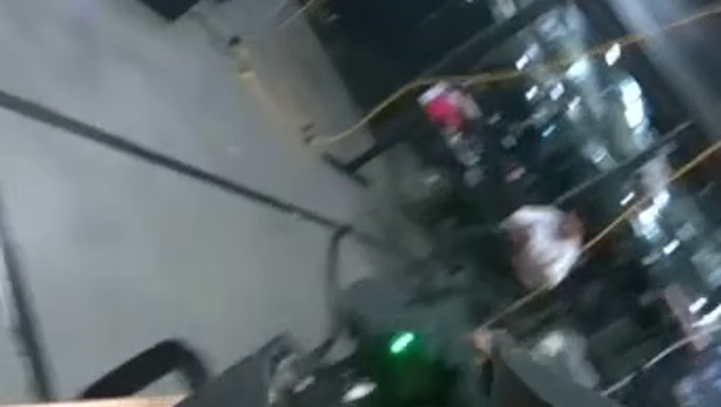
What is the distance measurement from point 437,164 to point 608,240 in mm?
1177

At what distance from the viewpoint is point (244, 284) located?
8.711ft

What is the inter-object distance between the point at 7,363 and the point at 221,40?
2.97 m

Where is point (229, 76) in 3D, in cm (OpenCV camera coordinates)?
(-74.6, -71.2, 388.8)

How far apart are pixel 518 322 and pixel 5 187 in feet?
9.92

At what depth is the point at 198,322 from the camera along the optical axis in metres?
2.23

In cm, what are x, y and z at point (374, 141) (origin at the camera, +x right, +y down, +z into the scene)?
(8.7, -41.1, 468.2)

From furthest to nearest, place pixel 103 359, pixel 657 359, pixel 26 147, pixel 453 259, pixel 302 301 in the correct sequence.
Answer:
pixel 453 259 → pixel 657 359 → pixel 302 301 → pixel 26 147 → pixel 103 359

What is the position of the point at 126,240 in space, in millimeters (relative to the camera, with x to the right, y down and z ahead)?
(-762, 120, 2174)

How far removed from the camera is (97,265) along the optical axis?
1973mm

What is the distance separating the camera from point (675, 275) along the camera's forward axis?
152.76 inches

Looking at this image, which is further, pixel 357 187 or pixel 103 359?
pixel 357 187

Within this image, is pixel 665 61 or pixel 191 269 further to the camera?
pixel 665 61

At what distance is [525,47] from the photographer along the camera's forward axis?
4335mm

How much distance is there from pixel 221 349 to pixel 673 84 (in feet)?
10.21

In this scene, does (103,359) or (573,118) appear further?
(573,118)

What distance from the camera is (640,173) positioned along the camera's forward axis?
402.8 cm

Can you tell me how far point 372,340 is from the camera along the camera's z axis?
0.42 metres

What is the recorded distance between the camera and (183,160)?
9.210 feet

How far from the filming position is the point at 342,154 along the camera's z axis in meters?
4.71

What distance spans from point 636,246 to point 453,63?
159.3cm

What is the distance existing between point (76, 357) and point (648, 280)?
3.25 metres

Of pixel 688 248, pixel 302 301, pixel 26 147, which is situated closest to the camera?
pixel 26 147
